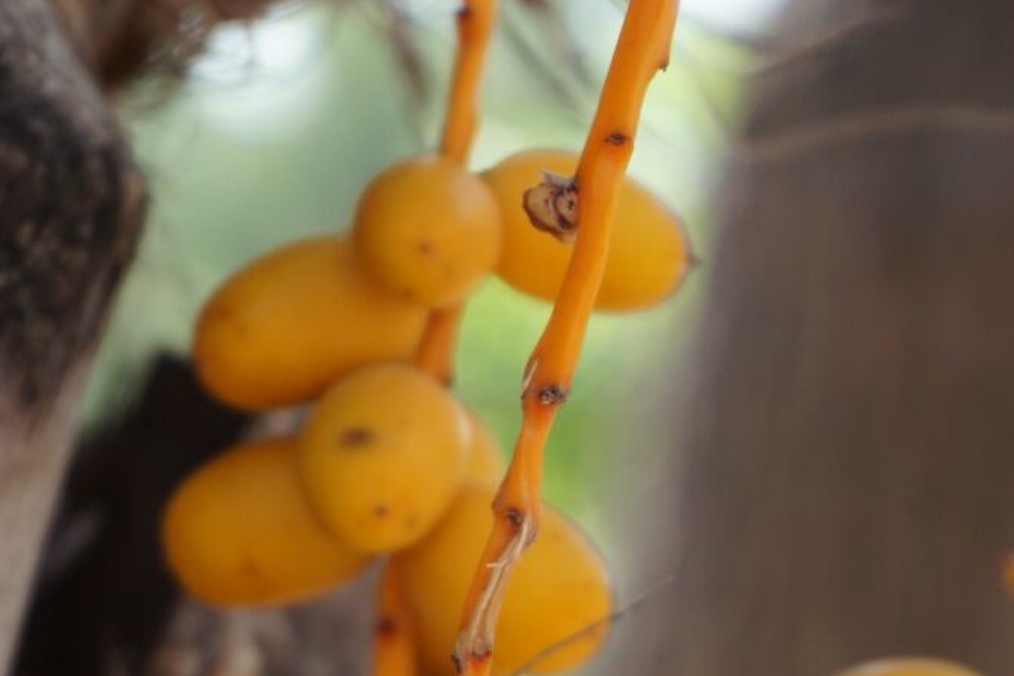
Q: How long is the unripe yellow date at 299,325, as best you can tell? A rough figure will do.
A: ~3 centimeters
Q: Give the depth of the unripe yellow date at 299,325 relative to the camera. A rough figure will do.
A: ~39 centimeters
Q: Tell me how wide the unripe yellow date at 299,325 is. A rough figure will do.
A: ~2 centimeters
